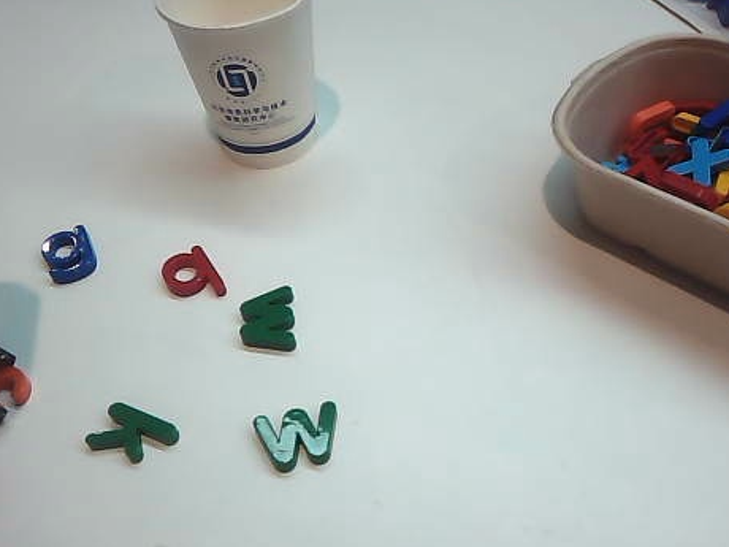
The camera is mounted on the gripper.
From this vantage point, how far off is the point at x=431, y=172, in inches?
~14.6 in
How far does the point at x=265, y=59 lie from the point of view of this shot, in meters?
~0.332 m
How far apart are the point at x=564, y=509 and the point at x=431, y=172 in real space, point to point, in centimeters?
~18.5 cm
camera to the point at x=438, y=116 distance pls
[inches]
~15.7 in
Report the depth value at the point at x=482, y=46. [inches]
~17.3 in
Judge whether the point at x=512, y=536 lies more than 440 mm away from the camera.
No
